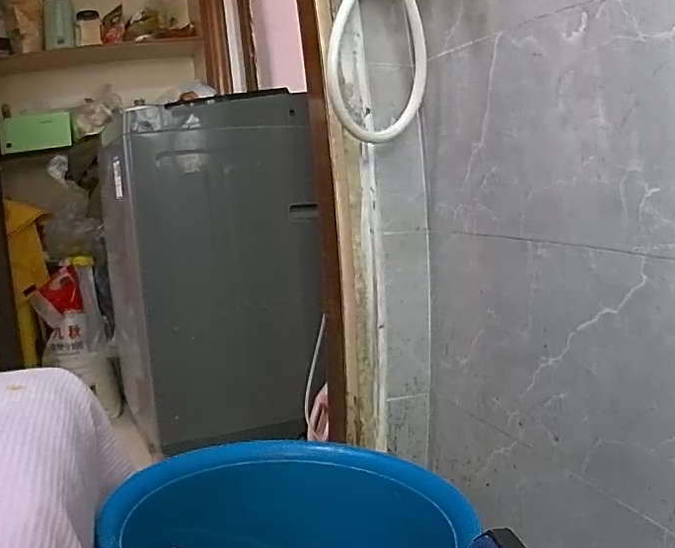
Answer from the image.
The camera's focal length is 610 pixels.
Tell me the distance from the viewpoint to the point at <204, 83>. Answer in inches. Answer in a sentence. It's 85.2 inches away.
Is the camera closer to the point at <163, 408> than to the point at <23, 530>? no
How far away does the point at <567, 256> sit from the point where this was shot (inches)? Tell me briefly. About 29.4 inches.
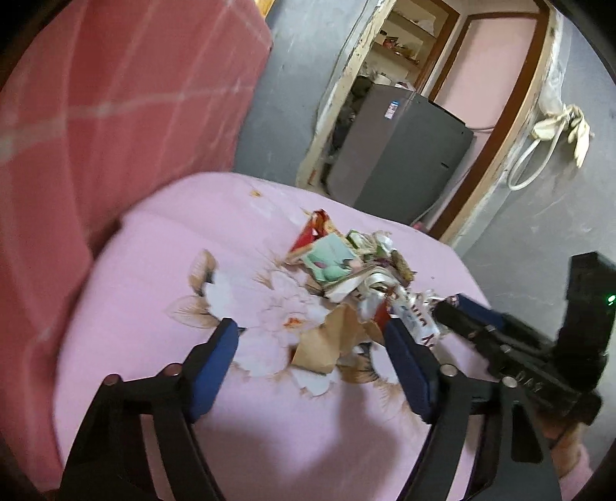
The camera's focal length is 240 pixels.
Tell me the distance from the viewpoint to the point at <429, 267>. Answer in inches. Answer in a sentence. It's 11.2 inches away.
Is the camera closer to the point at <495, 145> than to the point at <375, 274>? no
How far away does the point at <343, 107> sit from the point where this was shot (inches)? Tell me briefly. About 53.8 inches.
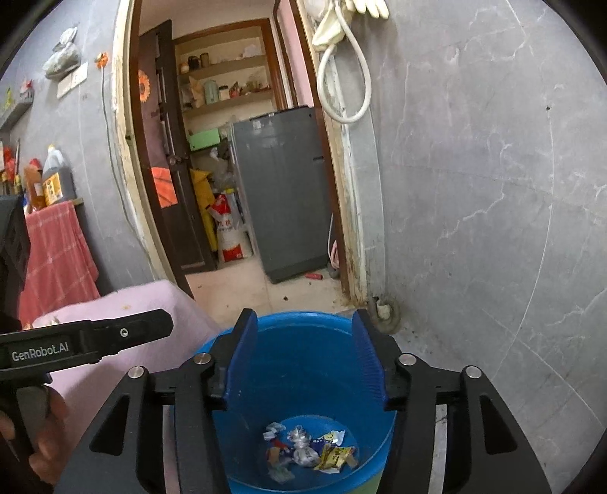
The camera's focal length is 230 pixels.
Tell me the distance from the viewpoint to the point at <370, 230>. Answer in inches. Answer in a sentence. It's 32.7 inches away.
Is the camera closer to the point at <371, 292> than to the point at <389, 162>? no
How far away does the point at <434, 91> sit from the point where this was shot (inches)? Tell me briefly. About 14.5 inches.
